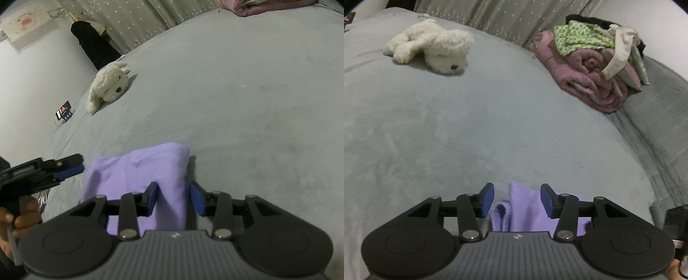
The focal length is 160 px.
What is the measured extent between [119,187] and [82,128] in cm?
49.6

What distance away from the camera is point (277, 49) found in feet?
0.781

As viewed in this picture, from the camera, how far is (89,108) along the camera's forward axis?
1.868ft

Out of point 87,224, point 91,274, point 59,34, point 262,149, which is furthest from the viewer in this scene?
point 59,34

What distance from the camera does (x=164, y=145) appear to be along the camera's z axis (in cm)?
17.8

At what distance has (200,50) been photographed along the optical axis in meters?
0.413

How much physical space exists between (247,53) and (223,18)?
54.2 cm

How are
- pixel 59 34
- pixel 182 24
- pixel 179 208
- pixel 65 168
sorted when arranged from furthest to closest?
pixel 59 34, pixel 182 24, pixel 65 168, pixel 179 208

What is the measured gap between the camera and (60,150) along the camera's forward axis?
592 mm

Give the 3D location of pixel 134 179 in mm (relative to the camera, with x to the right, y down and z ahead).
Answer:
(-45, 35, 176)

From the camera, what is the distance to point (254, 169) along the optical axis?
148 mm

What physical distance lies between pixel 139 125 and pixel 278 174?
264 millimetres

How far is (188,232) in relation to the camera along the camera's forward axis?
57 millimetres

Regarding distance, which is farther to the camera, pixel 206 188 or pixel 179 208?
pixel 206 188

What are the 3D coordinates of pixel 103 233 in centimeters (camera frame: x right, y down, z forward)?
(-2.8, 3.4, 5.3)

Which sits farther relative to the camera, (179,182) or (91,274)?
(179,182)

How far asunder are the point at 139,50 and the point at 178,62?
0.818 meters

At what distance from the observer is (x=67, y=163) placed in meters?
0.198

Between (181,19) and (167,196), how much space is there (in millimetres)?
2562

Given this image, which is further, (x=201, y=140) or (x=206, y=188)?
(x=201, y=140)

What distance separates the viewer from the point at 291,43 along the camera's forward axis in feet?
0.735

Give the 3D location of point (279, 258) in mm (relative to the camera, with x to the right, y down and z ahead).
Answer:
(35, 37, 36)

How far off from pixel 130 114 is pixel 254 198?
13.85 inches
